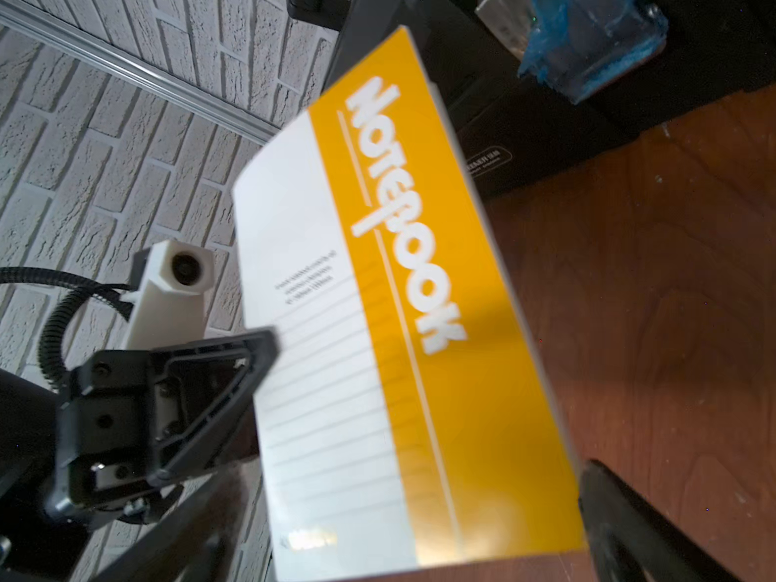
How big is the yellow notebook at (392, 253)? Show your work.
Real size ≈ 20.4 cm
Edge pixels: (368, 56), (431, 566)
Size in pixels = √((431 − 368)² + (566 − 56)²) = 514 px
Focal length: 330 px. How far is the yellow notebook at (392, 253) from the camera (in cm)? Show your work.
Depth = focal length × real size ÷ size in pixels = 330 × 20.4 ÷ 514 = 13.1 cm
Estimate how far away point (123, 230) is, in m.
0.614
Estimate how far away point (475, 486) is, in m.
0.113
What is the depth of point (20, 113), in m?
0.570
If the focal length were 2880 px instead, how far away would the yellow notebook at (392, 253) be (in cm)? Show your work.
Depth = focal length × real size ÷ size in pixels = 2880 × 20.4 ÷ 514 = 114.3 cm
